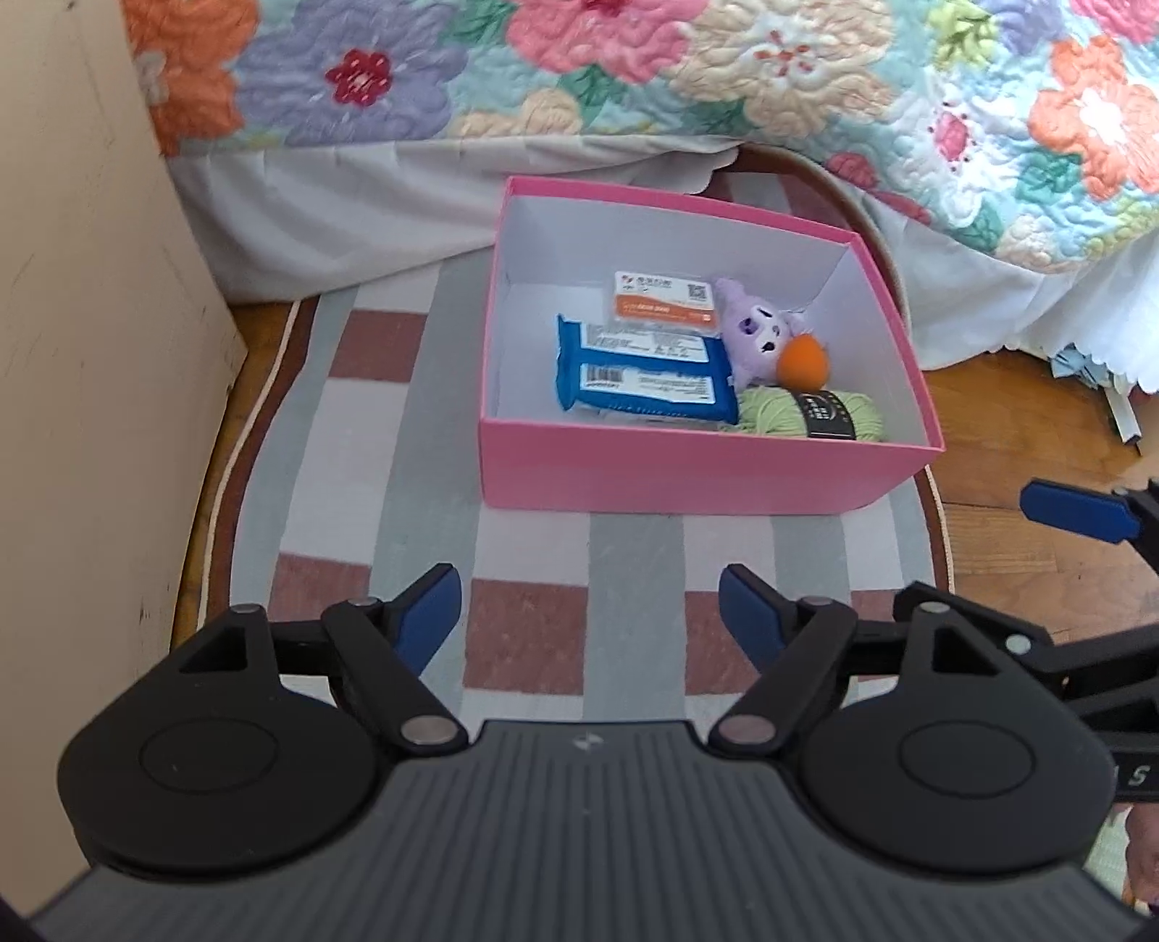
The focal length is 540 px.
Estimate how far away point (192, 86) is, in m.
0.217
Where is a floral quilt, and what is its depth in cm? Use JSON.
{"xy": [810, 73], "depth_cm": 28.2}
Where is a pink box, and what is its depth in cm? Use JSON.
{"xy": [565, 233], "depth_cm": 38.9}
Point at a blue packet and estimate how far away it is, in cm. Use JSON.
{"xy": [617, 367], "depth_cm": 35.8}
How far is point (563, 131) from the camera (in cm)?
37.7
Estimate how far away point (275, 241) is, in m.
0.347
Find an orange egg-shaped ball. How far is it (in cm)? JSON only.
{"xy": [802, 367], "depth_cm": 38.0}
